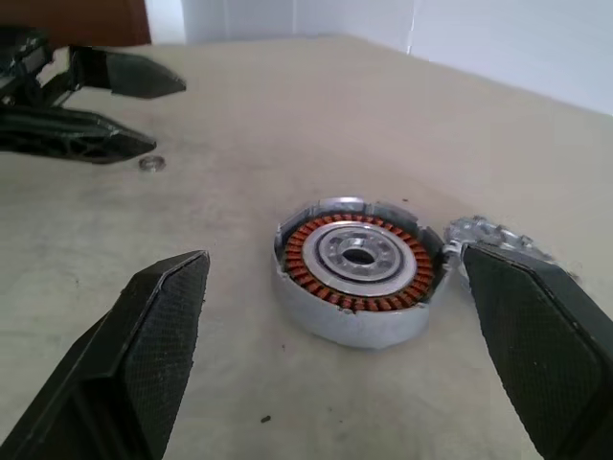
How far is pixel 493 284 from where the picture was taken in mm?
86

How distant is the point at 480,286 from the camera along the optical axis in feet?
0.302

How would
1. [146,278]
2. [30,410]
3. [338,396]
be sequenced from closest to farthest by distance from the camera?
[30,410]
[146,278]
[338,396]

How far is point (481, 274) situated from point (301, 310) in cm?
9.8

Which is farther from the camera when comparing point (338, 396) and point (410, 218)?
point (410, 218)

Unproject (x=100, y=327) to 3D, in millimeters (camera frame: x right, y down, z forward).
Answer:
(-35, 17, 65)

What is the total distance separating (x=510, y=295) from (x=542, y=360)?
0.015 metres

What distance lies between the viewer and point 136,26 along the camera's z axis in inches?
35.98

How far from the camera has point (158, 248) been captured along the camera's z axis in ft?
0.778

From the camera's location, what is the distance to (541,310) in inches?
2.72

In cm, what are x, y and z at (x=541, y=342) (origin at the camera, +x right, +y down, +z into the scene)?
(4.5, 2.1, 6.9)

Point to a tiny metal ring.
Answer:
(152,165)

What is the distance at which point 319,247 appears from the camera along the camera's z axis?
19.5cm

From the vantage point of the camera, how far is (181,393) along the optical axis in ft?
0.257

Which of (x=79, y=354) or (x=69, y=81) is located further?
(x=69, y=81)

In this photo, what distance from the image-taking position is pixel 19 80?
0.199 meters

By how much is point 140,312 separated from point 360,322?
11.0 centimetres

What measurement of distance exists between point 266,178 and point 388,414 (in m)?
0.206
